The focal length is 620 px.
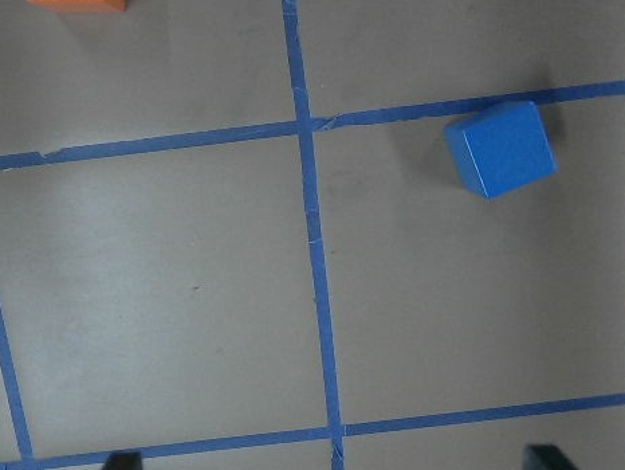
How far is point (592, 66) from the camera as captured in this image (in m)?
0.447

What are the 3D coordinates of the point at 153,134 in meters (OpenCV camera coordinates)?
(-0.113, -0.071, 0.440)

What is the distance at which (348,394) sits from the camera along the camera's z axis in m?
0.486

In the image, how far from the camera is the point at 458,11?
43.4 centimetres

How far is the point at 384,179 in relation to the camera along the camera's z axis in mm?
455

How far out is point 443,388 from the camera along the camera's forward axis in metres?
0.490

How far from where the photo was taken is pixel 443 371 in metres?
0.487

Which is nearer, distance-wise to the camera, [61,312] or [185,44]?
[185,44]

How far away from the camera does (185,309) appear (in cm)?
46.6

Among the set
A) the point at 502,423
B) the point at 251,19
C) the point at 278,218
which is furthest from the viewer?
the point at 502,423

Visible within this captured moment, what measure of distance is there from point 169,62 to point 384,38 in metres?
0.150

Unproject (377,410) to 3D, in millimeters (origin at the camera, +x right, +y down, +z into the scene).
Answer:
(51, 137, 491)

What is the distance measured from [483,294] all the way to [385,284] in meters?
0.074

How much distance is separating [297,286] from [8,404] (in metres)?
0.243

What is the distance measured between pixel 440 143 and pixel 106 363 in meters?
0.299

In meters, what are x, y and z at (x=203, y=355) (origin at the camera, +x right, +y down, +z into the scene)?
(-0.084, 0.092, 0.474)

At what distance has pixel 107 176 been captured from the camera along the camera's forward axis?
1.456 ft

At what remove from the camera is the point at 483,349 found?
0.485 metres

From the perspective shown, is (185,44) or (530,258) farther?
(530,258)

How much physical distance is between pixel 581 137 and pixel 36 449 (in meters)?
0.475

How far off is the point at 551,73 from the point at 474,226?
11.9 cm

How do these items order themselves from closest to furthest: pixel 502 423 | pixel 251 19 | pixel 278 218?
pixel 251 19 < pixel 278 218 < pixel 502 423
